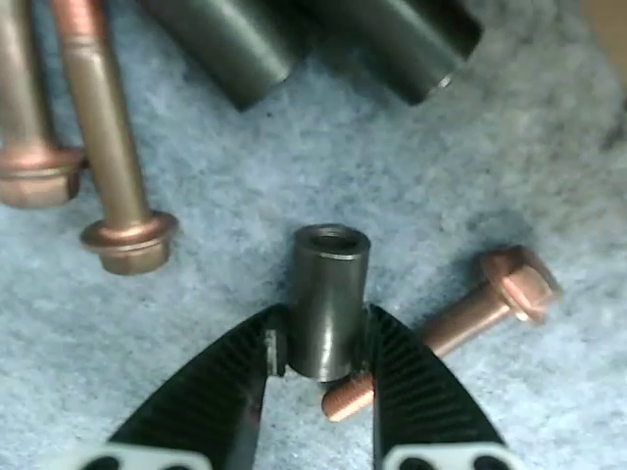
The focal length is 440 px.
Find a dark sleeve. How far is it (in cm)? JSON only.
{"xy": [329, 270], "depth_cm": 9.7}
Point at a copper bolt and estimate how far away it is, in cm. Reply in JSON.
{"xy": [480, 305], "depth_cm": 10.3}
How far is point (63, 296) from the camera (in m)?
0.12
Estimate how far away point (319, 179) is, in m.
0.10
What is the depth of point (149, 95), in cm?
9.3
